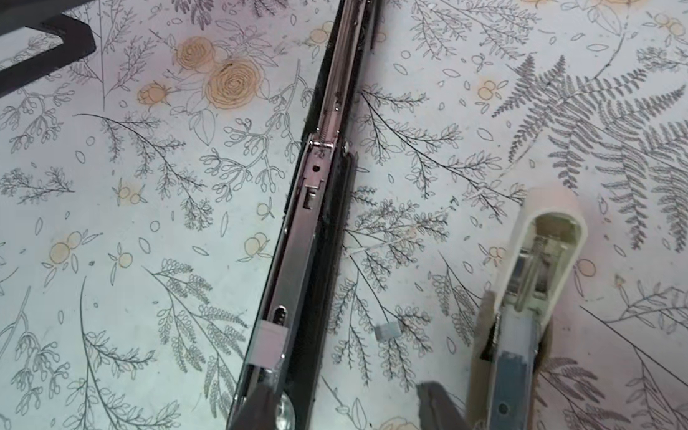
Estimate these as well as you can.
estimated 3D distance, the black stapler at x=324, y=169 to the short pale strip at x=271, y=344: 8.3 centimetres
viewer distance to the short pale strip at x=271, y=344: 18.8 centimetres
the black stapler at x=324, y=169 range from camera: 21.9 centimetres
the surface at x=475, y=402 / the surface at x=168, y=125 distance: 23.0 centimetres
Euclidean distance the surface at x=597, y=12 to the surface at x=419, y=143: 14.6 centimetres
